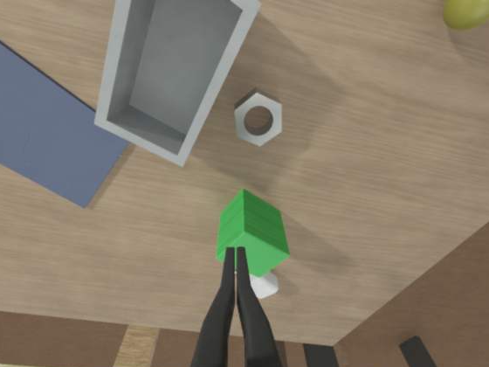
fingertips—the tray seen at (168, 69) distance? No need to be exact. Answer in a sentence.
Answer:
From the end effector fingertips to the tray seen at (168, 69) it is 132 millimeters.
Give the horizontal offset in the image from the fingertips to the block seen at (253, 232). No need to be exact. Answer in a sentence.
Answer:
The sideways correction needed to align the end effector with the block seen at (253, 232) is 14 millimeters to the right.
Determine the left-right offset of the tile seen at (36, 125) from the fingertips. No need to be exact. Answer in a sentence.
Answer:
The lateral offset of the tile seen at (36, 125) from the gripper fingertips is 156 millimeters to the left.
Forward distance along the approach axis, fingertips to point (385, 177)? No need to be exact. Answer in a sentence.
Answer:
Along the tool axis, point (385, 177) sits beyond the tool tip by 96 millimeters.
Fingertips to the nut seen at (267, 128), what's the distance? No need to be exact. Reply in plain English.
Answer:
Straight-line range from the fingertips to the nut seen at (267, 128): 99 millimeters.
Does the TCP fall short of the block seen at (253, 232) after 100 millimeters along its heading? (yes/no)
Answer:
No.
